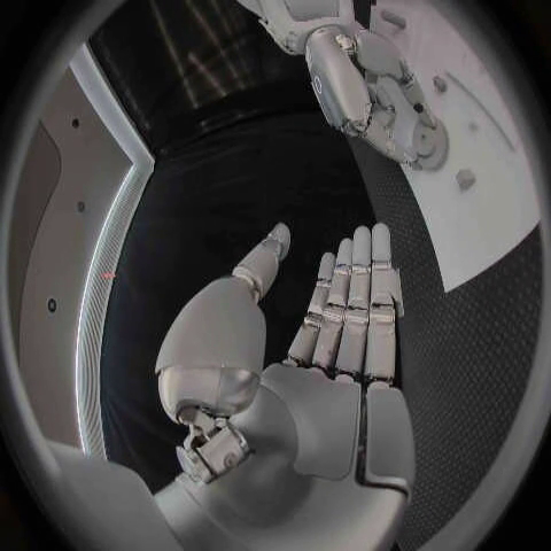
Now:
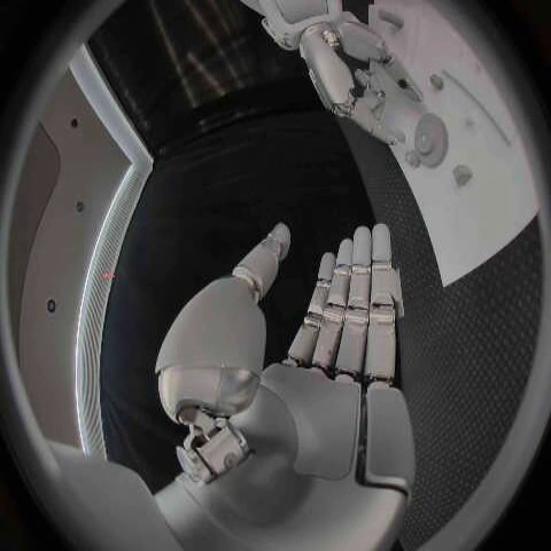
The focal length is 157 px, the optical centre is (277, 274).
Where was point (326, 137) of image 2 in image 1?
[327, 137]
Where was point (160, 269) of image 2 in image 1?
[160, 269]
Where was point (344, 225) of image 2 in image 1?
[344, 224]
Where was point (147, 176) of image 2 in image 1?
[148, 176]
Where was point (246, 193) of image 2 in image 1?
[246, 194]
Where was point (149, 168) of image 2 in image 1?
[151, 168]
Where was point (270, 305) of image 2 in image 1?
[270, 305]
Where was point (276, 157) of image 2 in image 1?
[276, 158]
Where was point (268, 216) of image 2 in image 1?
[268, 216]
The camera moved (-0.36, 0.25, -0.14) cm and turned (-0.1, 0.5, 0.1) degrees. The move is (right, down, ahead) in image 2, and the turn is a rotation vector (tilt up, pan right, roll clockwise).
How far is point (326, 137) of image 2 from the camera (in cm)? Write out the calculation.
Match in image 1: (327, 137)
Lens distortion: too large to triangulate
Depth ≈ 87.8 cm
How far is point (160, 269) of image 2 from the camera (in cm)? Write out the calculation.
Match in image 1: (160, 269)
Lens distortion: too large to triangulate
Depth ≈ 72.7 cm
